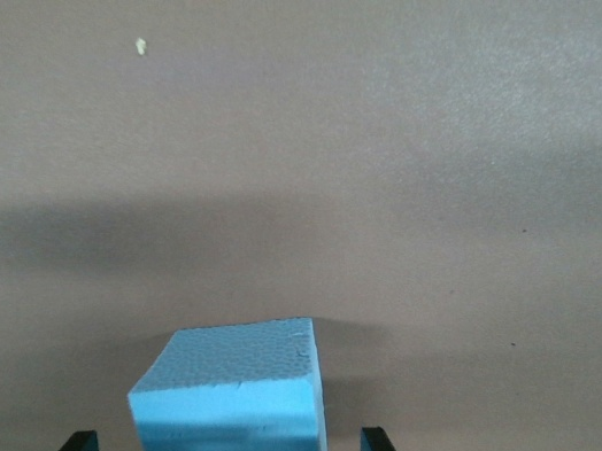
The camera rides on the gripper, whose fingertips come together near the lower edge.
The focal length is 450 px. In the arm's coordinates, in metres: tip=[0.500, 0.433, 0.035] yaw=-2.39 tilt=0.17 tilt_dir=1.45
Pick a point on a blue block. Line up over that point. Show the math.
Blue block: at (228, 406)
Where the gripper would land: (230, 438)
Offset right in the image ≈ 0.005 m
Offset up in the image ≈ 0.028 m
Image right, in the arm's axes = (cos(yaw), sin(yaw)) = (cos(-2.39), sin(-2.39)) = (-0.731, -0.683)
Image up, in the arm's axes = (-sin(yaw), cos(yaw)) = (0.683, -0.731)
Move = offset right · image right + offset up · image up = 0.005 · (-0.731, -0.683) + 0.028 · (0.683, -0.731) = (0.015, -0.024) m
Goal = tip + move = (0.500, 0.433) + (0.015, -0.024) = (0.515, 0.409) m
Distance to move = √(0.015² + (-0.024)²) = 0.028 m
Lined up already (within 0.02 m)? 0.028 ≥ 0.02, so no
